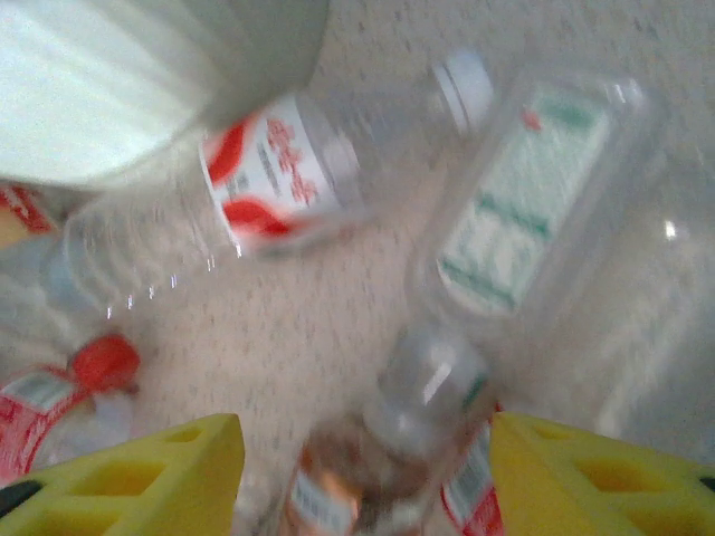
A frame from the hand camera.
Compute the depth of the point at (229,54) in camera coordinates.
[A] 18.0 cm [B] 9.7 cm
A
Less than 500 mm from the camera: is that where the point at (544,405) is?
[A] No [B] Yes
B
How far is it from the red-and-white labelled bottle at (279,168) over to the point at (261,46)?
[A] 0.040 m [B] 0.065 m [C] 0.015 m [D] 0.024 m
B
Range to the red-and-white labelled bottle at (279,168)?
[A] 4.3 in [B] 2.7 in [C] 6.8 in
C
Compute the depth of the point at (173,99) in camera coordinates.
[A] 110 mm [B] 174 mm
B
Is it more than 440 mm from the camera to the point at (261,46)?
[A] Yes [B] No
B
